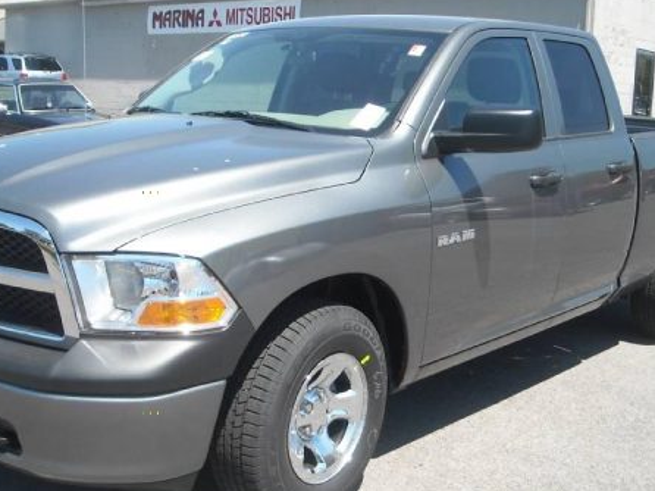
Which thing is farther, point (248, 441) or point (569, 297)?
point (569, 297)

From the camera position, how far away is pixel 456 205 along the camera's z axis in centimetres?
378

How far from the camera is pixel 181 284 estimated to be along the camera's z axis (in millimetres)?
2825

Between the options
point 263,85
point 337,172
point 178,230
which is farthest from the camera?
point 263,85

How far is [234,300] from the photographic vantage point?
292cm

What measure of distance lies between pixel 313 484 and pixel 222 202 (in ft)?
3.70

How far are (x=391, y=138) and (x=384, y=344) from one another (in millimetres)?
853

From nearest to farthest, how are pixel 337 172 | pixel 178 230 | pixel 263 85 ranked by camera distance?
pixel 178 230 → pixel 337 172 → pixel 263 85

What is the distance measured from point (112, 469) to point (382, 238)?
1315 millimetres

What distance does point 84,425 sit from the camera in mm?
2744

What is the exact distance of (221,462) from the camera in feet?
10.1

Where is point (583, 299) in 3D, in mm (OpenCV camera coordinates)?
(1415, 296, 4923)

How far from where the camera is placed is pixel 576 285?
4782mm

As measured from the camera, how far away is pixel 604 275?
504 cm

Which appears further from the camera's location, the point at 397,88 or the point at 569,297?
the point at 569,297

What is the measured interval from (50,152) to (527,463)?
8.11ft

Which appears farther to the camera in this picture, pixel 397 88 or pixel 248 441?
pixel 397 88

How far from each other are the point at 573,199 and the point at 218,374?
94.3 inches

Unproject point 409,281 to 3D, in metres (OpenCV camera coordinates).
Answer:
(0.33, 0.15, 3.59)

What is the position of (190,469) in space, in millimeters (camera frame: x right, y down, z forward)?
(-451, 736, 2912)

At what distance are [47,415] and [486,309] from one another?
209cm

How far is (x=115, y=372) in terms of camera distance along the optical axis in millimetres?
2724

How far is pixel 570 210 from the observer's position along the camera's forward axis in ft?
14.8
